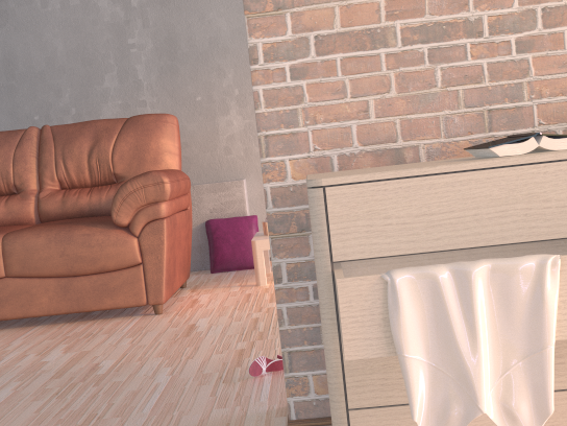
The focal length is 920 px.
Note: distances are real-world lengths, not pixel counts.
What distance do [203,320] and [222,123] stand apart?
2.17m

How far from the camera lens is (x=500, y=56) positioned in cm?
218

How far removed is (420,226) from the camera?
5.75 ft

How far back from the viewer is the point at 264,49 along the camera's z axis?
2193 millimetres

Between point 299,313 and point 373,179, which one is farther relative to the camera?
point 299,313

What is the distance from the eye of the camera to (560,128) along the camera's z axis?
86.1 inches

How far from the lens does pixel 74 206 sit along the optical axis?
15.5ft

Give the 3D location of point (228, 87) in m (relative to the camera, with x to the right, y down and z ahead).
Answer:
(-0.35, -0.79, 5.84)

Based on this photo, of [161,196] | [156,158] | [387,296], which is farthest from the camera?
[156,158]

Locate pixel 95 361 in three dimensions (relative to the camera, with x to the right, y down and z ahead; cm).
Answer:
(-68, 54, 330)

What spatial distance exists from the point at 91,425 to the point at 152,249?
68.8 inches

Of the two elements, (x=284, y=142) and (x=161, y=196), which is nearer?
(x=284, y=142)

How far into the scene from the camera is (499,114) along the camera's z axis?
2.19 metres

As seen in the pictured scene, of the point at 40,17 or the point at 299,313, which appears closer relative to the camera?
the point at 299,313

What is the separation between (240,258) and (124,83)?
137 centimetres

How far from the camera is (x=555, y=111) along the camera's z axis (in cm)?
218

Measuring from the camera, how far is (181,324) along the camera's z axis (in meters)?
3.89

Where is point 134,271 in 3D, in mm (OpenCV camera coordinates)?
(-675, 268, 4171)

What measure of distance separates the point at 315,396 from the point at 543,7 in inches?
41.7

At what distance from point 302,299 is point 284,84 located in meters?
0.52

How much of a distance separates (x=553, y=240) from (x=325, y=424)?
73cm

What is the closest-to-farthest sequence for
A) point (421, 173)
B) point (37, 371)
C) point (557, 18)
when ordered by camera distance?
point (421, 173)
point (557, 18)
point (37, 371)

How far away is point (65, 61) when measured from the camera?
19.2 ft
